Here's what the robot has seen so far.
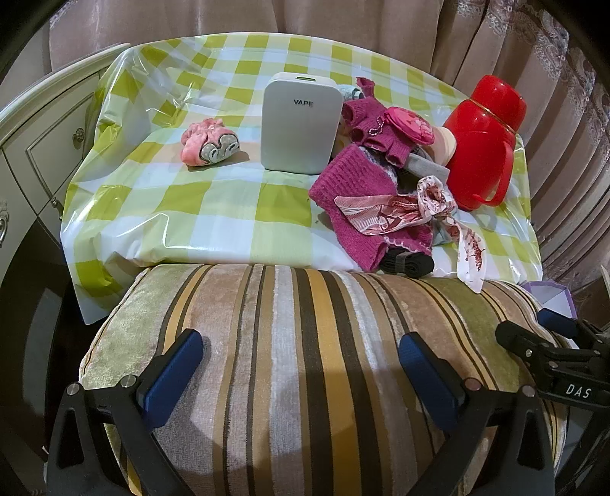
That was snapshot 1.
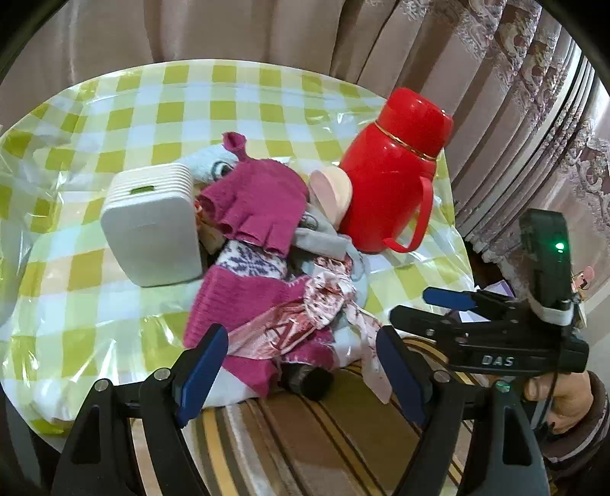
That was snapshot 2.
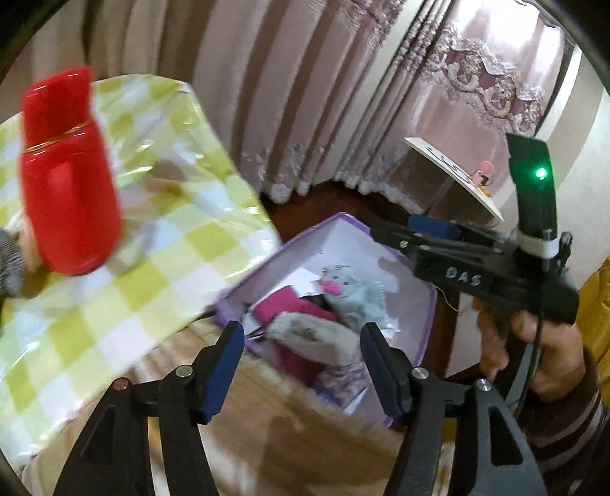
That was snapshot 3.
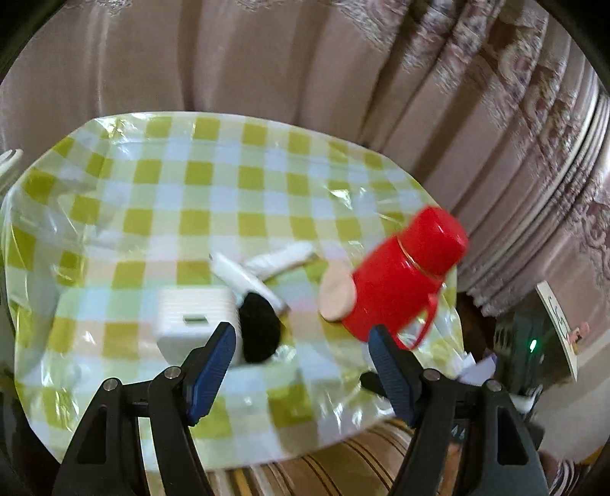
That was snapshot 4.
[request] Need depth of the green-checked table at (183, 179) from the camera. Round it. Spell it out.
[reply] Sixteen inches
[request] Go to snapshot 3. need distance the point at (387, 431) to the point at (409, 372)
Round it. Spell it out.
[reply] Five inches
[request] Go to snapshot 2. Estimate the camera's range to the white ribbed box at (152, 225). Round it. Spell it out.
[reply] Six inches
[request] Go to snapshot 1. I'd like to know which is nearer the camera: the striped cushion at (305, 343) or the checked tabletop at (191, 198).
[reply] The striped cushion
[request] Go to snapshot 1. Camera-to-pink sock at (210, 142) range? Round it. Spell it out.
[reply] Ten inches
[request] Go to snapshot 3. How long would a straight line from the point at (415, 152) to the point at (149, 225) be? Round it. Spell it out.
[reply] Sixty-eight inches
